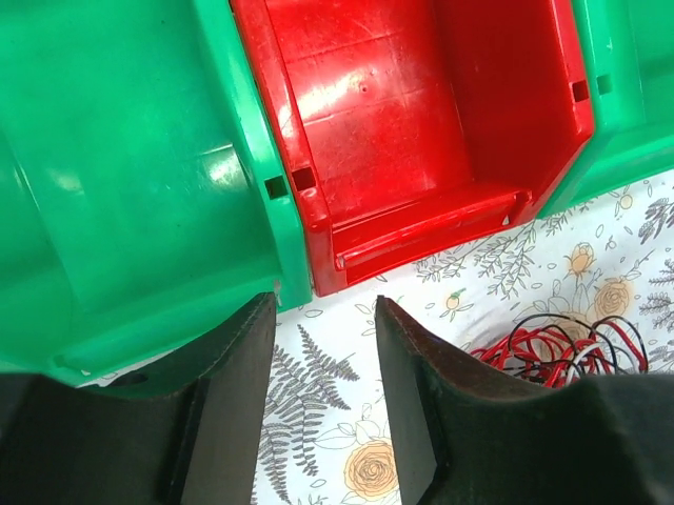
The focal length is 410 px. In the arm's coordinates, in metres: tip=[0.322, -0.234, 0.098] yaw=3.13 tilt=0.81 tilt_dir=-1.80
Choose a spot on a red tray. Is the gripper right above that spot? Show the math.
Red tray: pixel (432, 120)
Spot straight below the gripper: (310, 291)
Offset right in the picture ≈ 0.074 m
Offset up in the picture ≈ 0.085 m
Picture right, in the arm's axes = (cos(yaw), sin(yaw)) = (cos(3.13), sin(3.13)) = (-1.000, 0.012)
Picture up, in the arm's axes = (-sin(yaw), cos(yaw)) = (-0.012, -1.000)
Move = offset right * picture right + offset up * picture up = 0.074 * (-1.000, 0.012) + 0.085 * (-0.012, -1.000) = (-0.075, -0.084) m
Target = tip + move = (0.322, -0.234) + (-0.075, -0.084) = (0.247, -0.318) m
Distance to move = sqrt((-0.075)^2 + (-0.084)^2) = 0.113 m
Lined up (within 0.02 m)? 0.113 >= 0.02, so no
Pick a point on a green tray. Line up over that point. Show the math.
Green tray: pixel (149, 213)
Spot straight below the gripper: (310, 291)
Offset right in the picture ≈ -0.073 m
Offset up in the picture ≈ 0.034 m
Picture right, in the arm's axes = (cos(yaw), sin(yaw)) = (cos(3.13), sin(3.13)) = (-1.000, 0.012)
Picture up, in the arm's axes = (-sin(yaw), cos(yaw)) = (-0.012, -1.000)
Move = offset right * picture right + offset up * picture up = -0.073 * (-1.000, 0.012) + 0.034 * (-0.012, -1.000) = (0.073, -0.035) m
Target = tip + move = (0.322, -0.234) + (0.073, -0.035) = (0.395, -0.269) m
Distance to move = sqrt(0.073^2 + (-0.035)^2) = 0.081 m
Lined up to begin with (within 0.02 m)? 0.081 >= 0.02, so no
